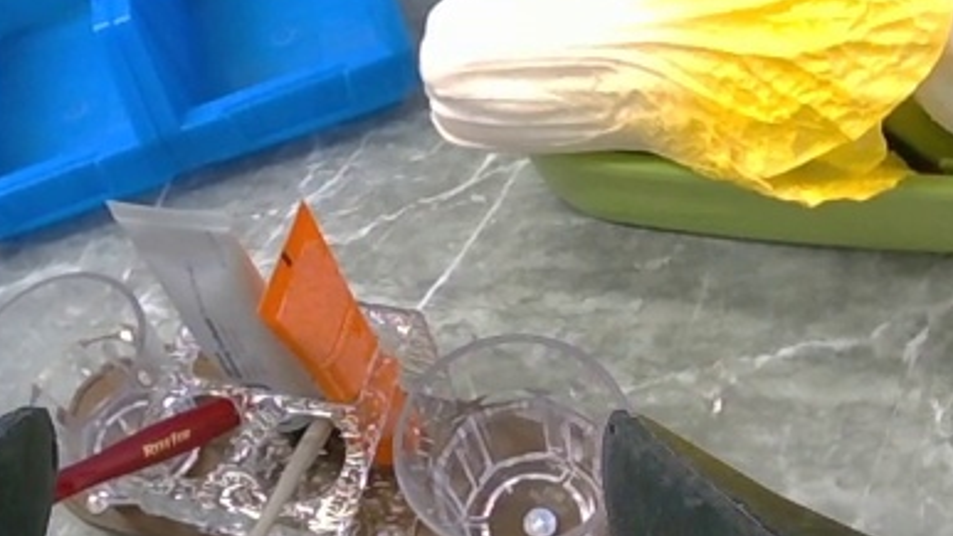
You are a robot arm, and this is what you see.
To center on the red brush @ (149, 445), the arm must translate left.
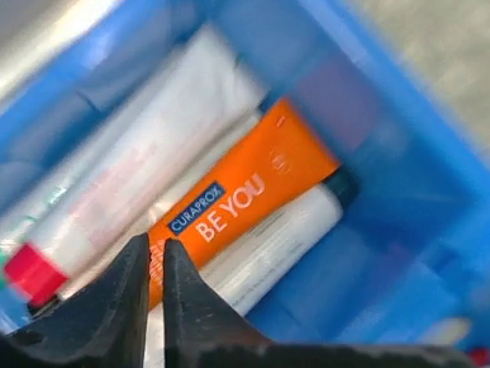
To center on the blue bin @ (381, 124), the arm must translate right.
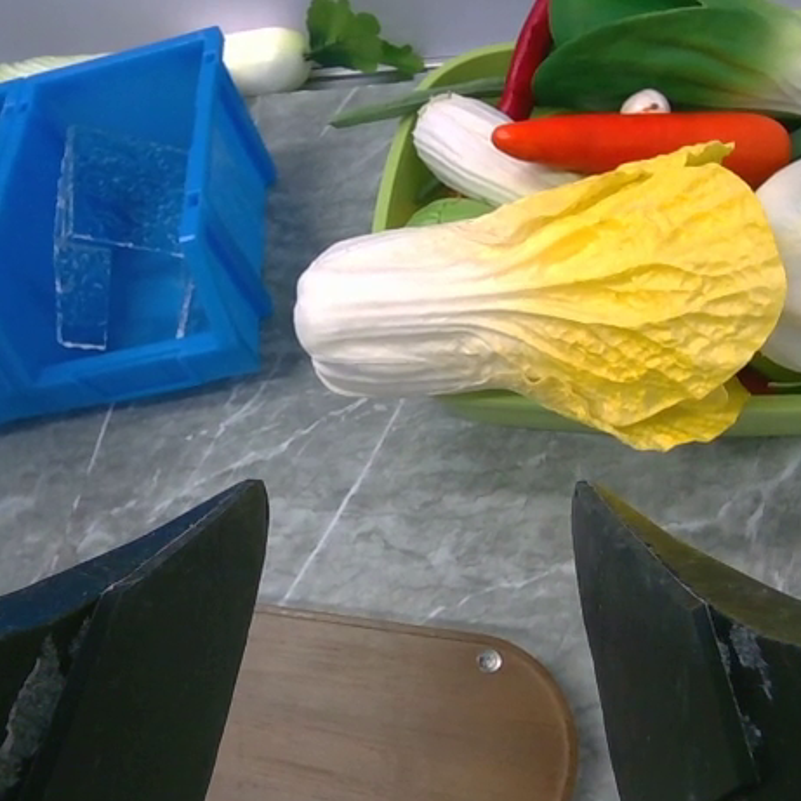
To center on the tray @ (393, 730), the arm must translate left.
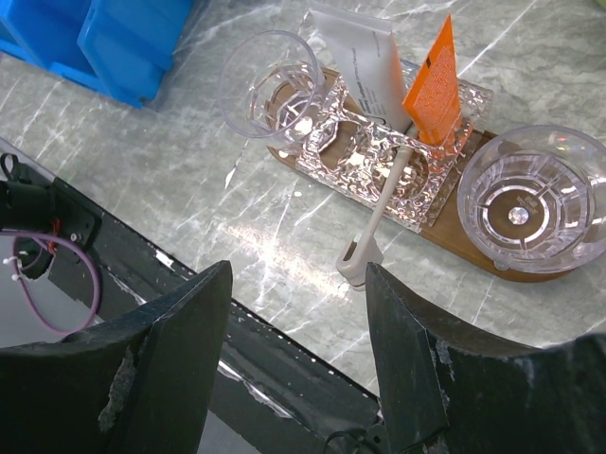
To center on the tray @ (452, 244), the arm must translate right.
